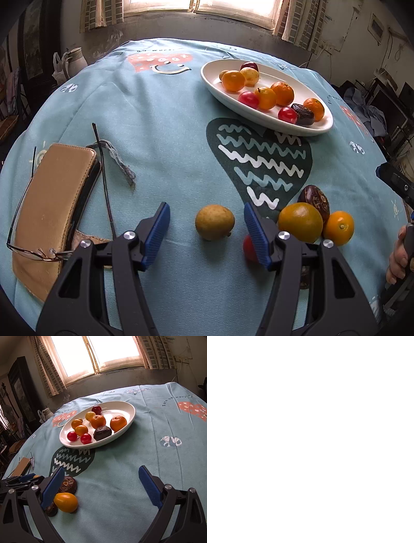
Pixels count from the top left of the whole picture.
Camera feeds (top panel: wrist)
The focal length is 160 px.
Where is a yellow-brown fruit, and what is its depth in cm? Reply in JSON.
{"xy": [215, 222], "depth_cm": 10.4}
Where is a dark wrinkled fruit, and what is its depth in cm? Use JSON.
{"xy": [315, 197], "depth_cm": 12.4}
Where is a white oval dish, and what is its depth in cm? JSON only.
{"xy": [298, 129], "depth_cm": 16.5}
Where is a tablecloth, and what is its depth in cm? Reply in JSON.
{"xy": [168, 103], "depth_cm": 20.1}
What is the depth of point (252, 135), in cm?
19.2
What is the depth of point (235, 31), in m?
0.770
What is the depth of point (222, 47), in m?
0.478
